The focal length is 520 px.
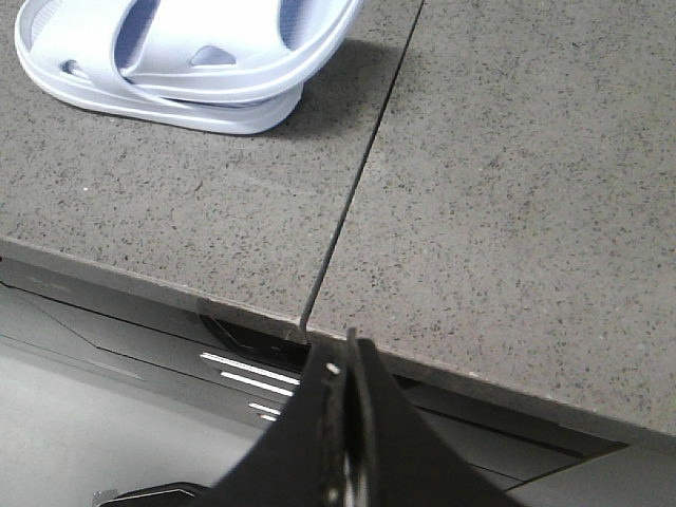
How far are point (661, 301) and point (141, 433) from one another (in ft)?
3.37

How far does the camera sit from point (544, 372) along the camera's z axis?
278 mm

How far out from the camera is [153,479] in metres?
1.02

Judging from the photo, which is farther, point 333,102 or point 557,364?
point 333,102

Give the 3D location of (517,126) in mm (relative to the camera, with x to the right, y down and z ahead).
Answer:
(126, -80, 362)

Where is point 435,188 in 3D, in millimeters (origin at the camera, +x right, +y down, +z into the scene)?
(66, -35, 341)

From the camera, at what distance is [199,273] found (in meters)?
0.32

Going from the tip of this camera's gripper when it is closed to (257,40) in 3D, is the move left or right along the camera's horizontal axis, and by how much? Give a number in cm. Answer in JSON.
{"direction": "left", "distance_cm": 4.9}

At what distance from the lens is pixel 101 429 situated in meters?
1.07

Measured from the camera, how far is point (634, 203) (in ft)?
1.07

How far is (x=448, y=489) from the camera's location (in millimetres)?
63

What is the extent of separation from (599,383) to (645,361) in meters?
0.03

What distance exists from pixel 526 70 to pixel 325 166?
170 mm

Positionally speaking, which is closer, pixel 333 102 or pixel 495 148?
pixel 495 148

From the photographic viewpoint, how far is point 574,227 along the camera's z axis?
0.32 metres

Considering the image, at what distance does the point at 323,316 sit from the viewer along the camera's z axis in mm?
302

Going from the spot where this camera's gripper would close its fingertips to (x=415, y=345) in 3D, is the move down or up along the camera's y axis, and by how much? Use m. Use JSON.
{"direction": "down", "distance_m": 0.026}

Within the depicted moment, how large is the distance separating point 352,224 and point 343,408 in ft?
0.79

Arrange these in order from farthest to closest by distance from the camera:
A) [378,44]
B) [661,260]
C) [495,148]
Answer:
[378,44], [495,148], [661,260]

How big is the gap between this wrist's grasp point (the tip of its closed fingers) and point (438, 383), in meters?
0.20

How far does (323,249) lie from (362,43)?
18.8 cm

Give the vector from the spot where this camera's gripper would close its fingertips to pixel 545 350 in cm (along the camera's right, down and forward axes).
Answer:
(11.1, 2.7, 16.8)

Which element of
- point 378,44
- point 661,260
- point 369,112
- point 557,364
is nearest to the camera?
point 557,364

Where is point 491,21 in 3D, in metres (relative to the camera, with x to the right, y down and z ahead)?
(0.125, -0.175, 0.418)

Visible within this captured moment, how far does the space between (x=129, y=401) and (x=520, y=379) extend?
100.9cm

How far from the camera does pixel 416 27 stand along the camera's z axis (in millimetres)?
420

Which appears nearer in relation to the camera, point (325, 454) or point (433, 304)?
point (325, 454)
